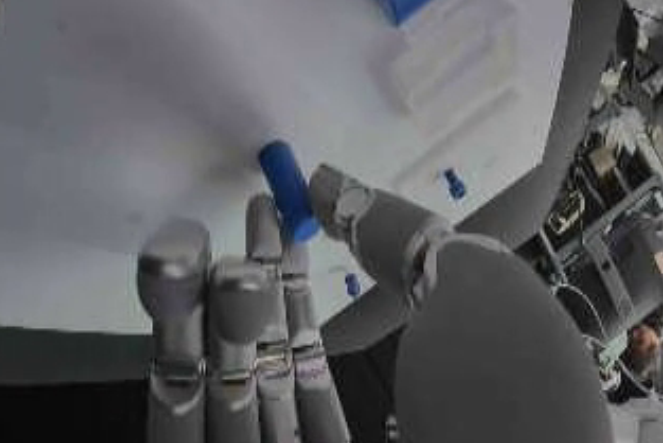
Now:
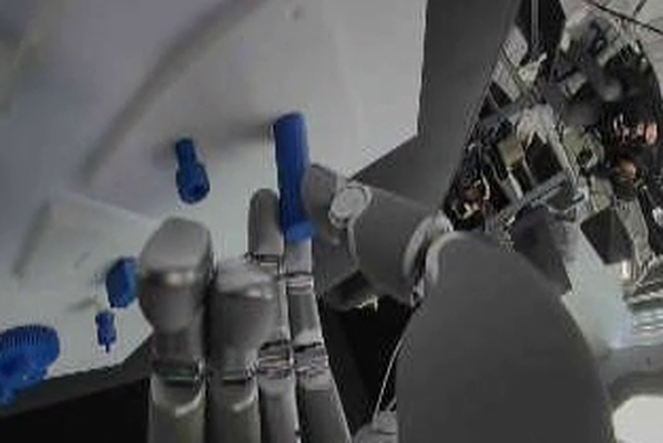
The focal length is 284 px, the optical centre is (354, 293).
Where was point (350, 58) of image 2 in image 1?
[518, 127]
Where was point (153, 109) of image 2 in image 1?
[443, 152]
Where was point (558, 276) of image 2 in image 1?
[655, 283]
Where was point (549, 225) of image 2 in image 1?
[645, 233]
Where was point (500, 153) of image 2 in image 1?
[592, 163]
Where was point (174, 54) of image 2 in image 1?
[459, 128]
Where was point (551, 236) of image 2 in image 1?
[648, 244]
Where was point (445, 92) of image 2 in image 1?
[559, 134]
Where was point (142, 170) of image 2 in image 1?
[422, 182]
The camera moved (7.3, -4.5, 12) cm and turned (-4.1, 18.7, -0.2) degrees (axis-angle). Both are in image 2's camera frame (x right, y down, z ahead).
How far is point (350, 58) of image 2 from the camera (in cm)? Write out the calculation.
Same point in image 1: (518, 127)
Lens distortion: too large to triangulate
Depth by eye ≈ 11.6 cm
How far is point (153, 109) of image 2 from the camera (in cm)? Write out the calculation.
Same point in image 1: (443, 152)
Lens distortion: too large to triangulate
Depth by eye ≈ 7.8 cm
